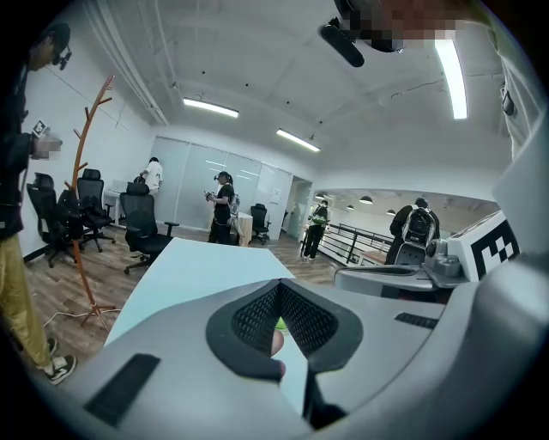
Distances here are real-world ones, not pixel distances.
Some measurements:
- How far are point (x=318, y=119) and point (x=345, y=125) from each other?
- It's about 2.3 feet.
- Is point (x=291, y=258) further back in the scene than point (x=266, y=251)?
- yes
- What distance separates point (x=243, y=181) from point (x=322, y=116)?
- Around 9.2 feet.
- So how far away from us is point (x=271, y=181) in this picture?
- 13.0 feet or so.
- How far off is point (x=322, y=116) from whoever took this picture?
- It's 8.9 feet away.
- Would you say point (x=318, y=119) lies more than 4 feet from where the camera is?
- yes
